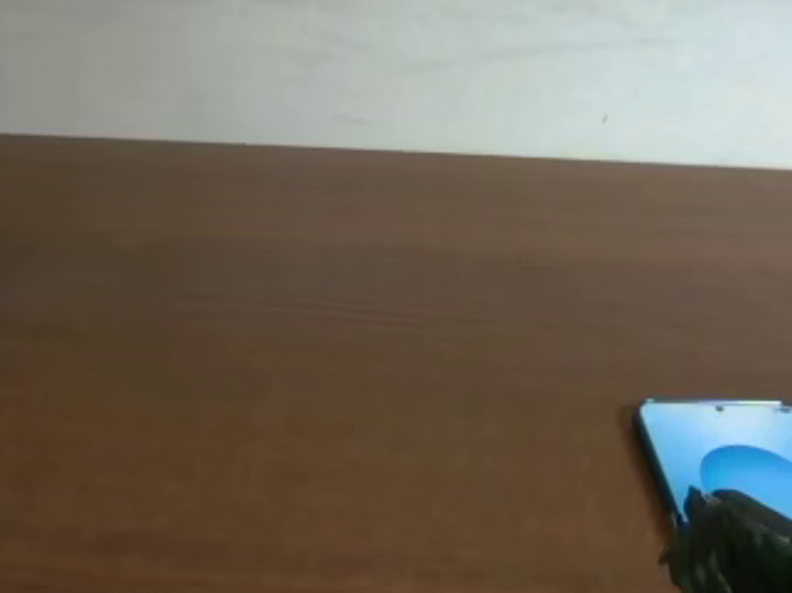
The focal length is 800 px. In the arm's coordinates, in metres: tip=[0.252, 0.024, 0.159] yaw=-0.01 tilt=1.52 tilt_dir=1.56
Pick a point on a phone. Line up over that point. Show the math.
Phone: at (726, 446)
Going straight down, the gripper lands: below the picture
Gap right in the picture ~ 0.163 m
Gap up in the picture ~ 0.181 m
Picture right, in the arm's axes = (cos(yaw), sin(yaw)) = (cos(-0.01), sin(-0.01)) = (1.000, -0.010)
Picture up, in the arm's axes = (-sin(yaw), cos(yaw)) = (0.010, 1.000)
Move = gap right * picture right + gap up * picture up = 0.163 * (1.000, -0.010) + 0.181 * (0.010, 1.000) = (0.165, 0.179) m
Target = tip + move = (0.252, 0.024) + (0.165, 0.179) = (0.417, 0.203) m
Distance to move = sqrt(0.165**2 + 0.179**2) = 0.243 m
Lined up to begin with (within 0.02 m)? 0.243 >= 0.02, so no
